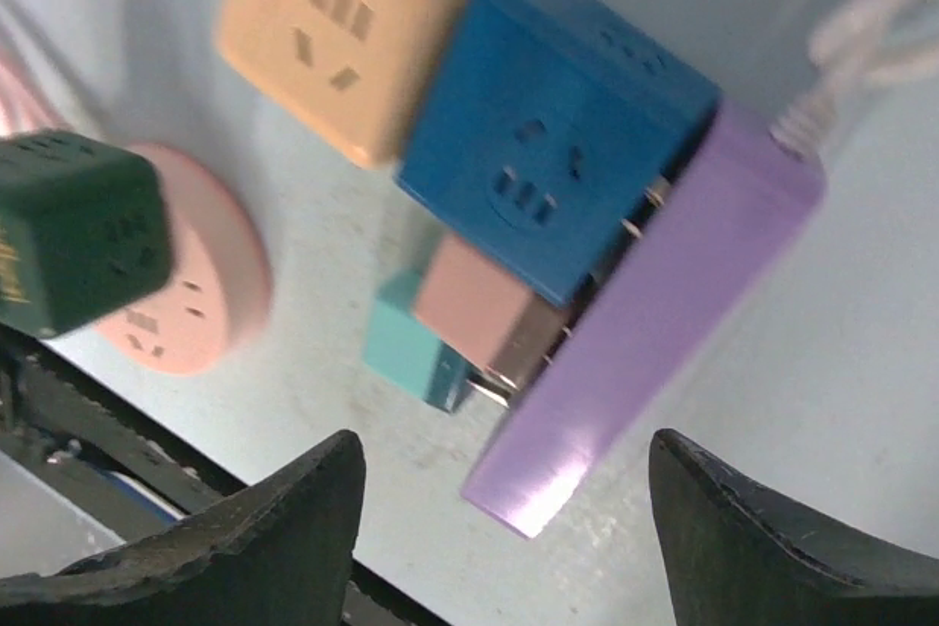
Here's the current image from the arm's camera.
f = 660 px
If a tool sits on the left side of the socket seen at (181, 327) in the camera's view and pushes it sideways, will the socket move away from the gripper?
no
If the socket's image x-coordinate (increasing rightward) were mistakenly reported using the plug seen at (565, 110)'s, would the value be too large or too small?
too large
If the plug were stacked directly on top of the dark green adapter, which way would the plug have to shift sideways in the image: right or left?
left
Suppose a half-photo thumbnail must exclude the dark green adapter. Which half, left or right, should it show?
right
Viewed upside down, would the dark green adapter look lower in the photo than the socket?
yes
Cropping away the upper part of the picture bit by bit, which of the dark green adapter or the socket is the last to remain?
the socket
